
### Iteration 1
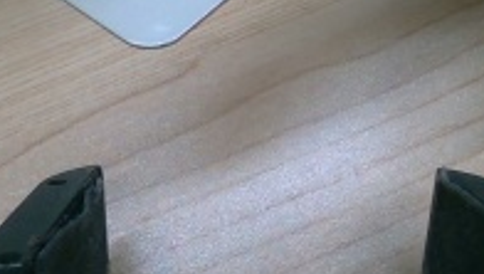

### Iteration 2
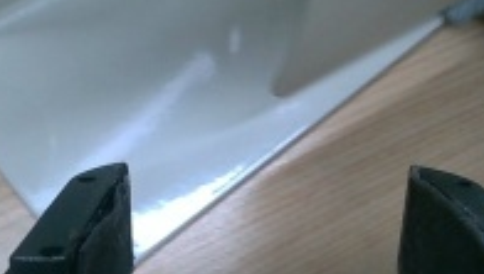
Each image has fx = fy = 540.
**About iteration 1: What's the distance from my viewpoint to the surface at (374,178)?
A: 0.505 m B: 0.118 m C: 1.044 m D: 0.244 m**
B

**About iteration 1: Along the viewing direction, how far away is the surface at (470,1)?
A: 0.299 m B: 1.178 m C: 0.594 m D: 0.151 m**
D

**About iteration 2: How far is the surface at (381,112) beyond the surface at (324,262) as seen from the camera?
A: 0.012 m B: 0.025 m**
B

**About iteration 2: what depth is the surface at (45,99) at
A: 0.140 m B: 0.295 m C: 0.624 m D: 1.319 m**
A

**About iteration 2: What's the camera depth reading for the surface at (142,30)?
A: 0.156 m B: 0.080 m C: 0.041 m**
A

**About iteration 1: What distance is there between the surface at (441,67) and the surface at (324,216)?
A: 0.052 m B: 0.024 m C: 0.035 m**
A

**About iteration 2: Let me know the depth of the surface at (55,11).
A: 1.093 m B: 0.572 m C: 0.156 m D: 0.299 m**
C

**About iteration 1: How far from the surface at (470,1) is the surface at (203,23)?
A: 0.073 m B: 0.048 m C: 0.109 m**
A

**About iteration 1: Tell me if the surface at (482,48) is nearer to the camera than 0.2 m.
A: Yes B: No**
A

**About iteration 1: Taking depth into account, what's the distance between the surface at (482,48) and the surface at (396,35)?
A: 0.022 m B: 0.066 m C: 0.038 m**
A

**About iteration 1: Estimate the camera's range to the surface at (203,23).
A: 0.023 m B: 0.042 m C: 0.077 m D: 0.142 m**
D

